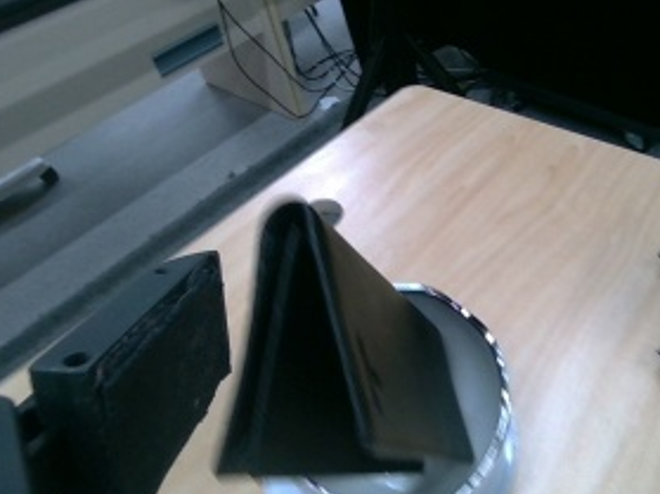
Seen from the camera, the spot at pixel (x=138, y=268) lies at a depth of 1.4 m.
The spot at pixel (x=62, y=325) has a depth from the camera of 1.4 m.
Looking through the camera, the spot at pixel (x=247, y=171) is about 1.6 m away.
The spot at pixel (x=273, y=13) sits 1.5 m from the camera.
The depth of the spot at pixel (x=50, y=289) is 1.5 m.
The camera is separated from the spot at pixel (x=285, y=301) by 0.2 m.
The spot at pixel (x=325, y=29) lies at roughly 2.1 m from the camera.
The spot at pixel (x=138, y=268) and the spot at pixel (x=50, y=289) sit about 0.2 m from each other.
